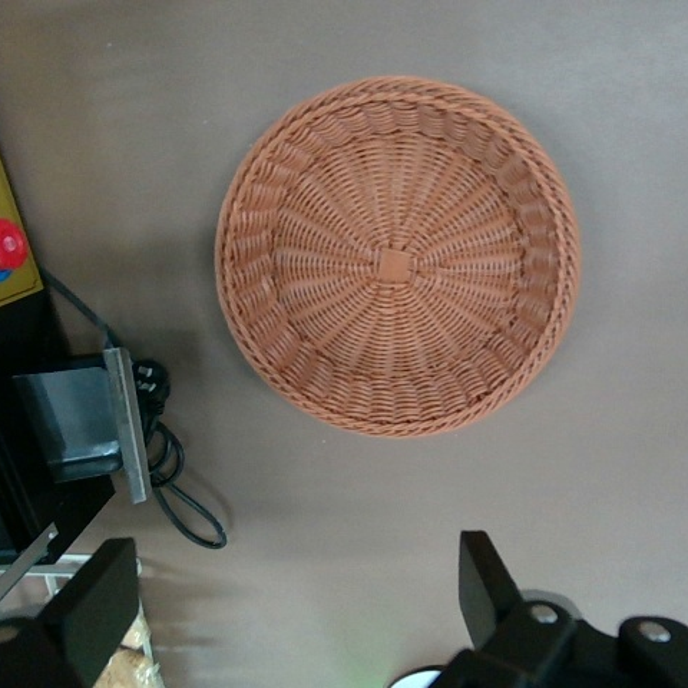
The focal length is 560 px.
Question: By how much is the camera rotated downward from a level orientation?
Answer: 69 degrees

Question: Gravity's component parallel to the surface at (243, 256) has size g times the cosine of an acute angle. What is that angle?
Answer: 33 degrees

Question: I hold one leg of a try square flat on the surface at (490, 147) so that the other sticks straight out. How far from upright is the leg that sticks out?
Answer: 62 degrees

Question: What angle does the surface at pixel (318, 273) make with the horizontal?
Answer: 1 degree

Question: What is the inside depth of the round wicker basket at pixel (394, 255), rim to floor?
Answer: 4 centimeters

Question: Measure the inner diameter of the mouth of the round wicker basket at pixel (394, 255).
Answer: 27 centimeters

